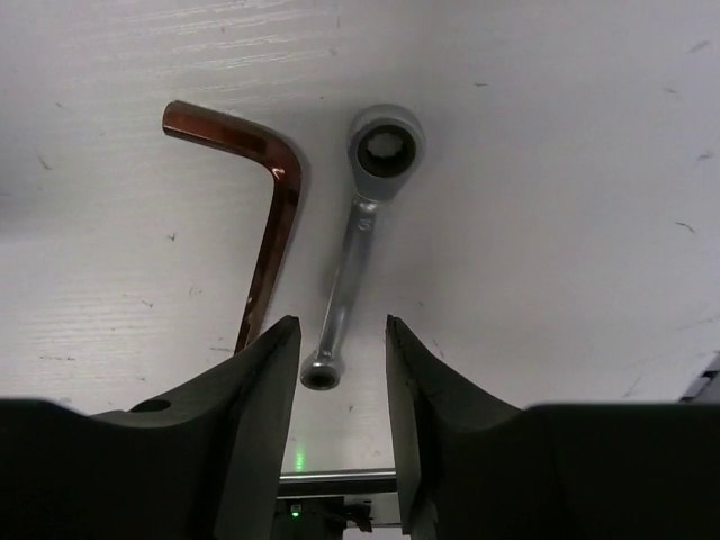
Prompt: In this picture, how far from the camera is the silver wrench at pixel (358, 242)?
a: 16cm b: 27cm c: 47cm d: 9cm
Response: a: 16cm

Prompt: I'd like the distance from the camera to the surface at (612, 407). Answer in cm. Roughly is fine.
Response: 3cm

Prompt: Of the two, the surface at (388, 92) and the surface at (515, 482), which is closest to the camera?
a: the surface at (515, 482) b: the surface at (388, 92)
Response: a: the surface at (515, 482)

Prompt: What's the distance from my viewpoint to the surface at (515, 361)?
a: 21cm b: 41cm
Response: a: 21cm

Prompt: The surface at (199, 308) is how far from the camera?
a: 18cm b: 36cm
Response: a: 18cm

